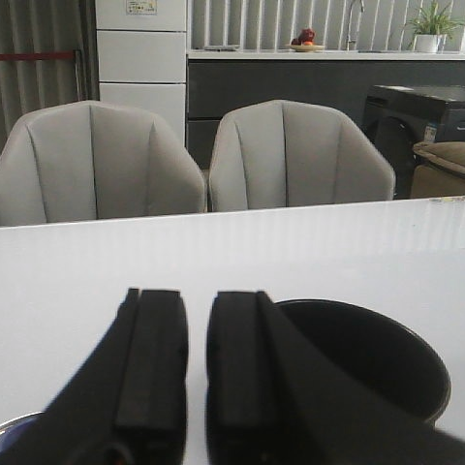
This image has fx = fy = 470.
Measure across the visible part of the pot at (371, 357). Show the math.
Real size ≈ 14.7 cm
Edge pixels: (301, 300), (449, 399)
Apparent size = √((449 - 301)² + (399 - 300)²) = 178 px
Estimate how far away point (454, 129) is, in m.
1.905
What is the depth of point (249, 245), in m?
0.793
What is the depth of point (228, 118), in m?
1.215
